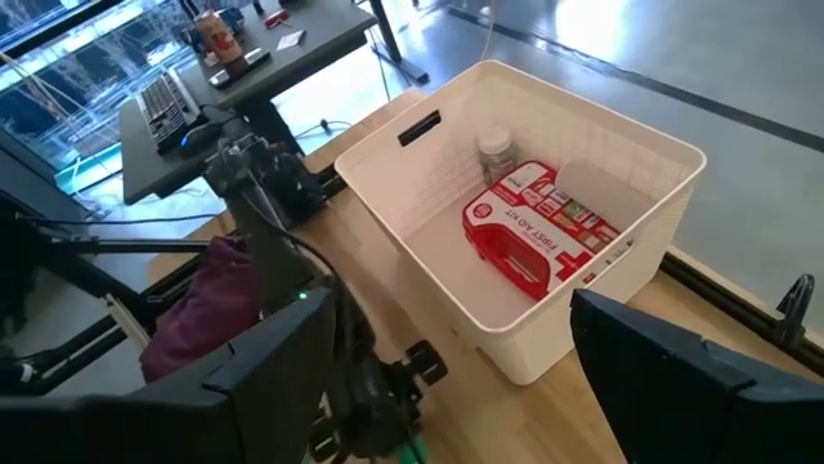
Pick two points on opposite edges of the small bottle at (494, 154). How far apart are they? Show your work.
True size ≈ 6.1 cm
Edges: (479, 158), (515, 150)
Size in the image = √((515 - 479)² + (158 - 150)²) = 37 px
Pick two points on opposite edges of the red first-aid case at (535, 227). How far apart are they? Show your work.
True size ≈ 14.6 cm
Edges: (496, 267), (567, 196)
Size in the image = √((567 - 496)² + (267 - 196)²) = 100 px
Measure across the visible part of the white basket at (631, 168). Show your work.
True size ≈ 37.0 cm
Edges: (428, 276), (618, 113)
Size in the image = √((618 - 428)² + (276 - 113)²) = 250 px
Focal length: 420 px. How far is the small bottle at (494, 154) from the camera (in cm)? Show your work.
Depth = focal length × true size / size in the image = 420 × 6.1 / 37 = 69.2 cm
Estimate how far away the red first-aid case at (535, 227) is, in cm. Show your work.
Depth = focal length × true size / size in the image = 420 × 14.6 / 100 = 61.3 cm
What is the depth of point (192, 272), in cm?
88.0
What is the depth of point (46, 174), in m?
3.180
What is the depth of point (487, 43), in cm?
280.1
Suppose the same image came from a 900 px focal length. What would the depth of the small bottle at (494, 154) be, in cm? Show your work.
Depth = focal length × true size / size in the image = 900 × 6.1 / 37 = 148.4 cm
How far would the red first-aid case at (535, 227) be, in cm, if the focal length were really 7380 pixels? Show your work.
Depth = focal length × true size / size in the image = 7380 × 14.6 / 100 = 1077.5 cm
